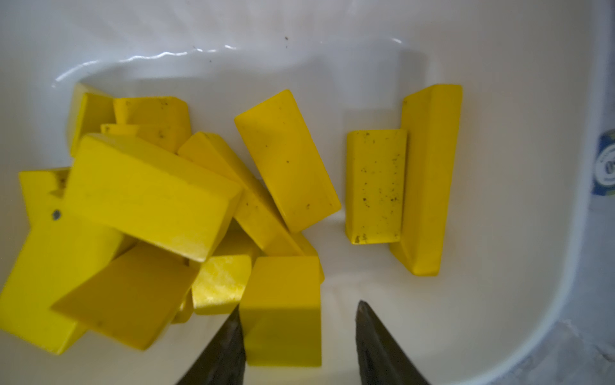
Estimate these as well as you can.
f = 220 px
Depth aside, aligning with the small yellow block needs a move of 0.008 m to the left and 0.019 m up.
